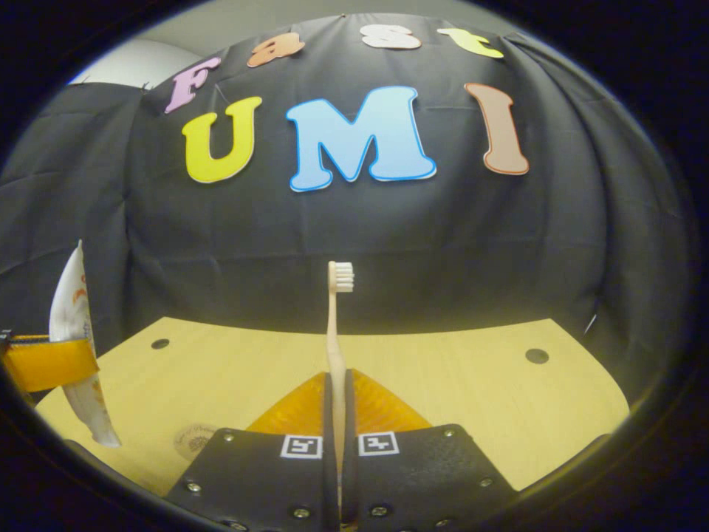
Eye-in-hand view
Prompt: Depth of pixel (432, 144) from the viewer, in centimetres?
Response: About 47.9 centimetres

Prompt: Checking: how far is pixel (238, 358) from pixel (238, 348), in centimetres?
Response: About 4.6 centimetres

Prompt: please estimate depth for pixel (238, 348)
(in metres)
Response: About 0.435 metres

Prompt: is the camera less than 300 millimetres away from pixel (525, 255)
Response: No

